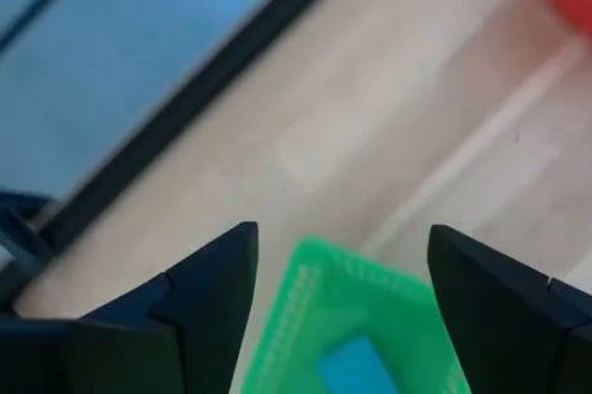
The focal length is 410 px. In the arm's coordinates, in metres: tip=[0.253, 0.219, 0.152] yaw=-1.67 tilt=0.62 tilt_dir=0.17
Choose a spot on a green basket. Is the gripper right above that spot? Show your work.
Green basket: pixel (346, 299)
Spot straight below the gripper: (363, 257)
Error right in the image ~ -0.014 m
Error up in the image ~ -0.024 m
Image right, in the arm's axes = (cos(yaw), sin(yaw)) = (cos(-1.67), sin(-1.67)) = (-0.099, -0.995)
Image up, in the arm's axes = (-sin(yaw), cos(yaw)) = (0.995, -0.099)
Move = error right * image right + error up * image up = -0.014 * (-0.099, -0.995) + (-0.024) * (0.995, -0.099) = (-0.022, 0.016) m
New position = tip + move = (0.253, 0.219) + (-0.022, 0.016) = (0.231, 0.235) m
Length of the move = sqrt((-0.022)**2 + 0.016**2) = 0.027 m
Lined up (within 0.02 m)? 0.027 >= 0.02, so no
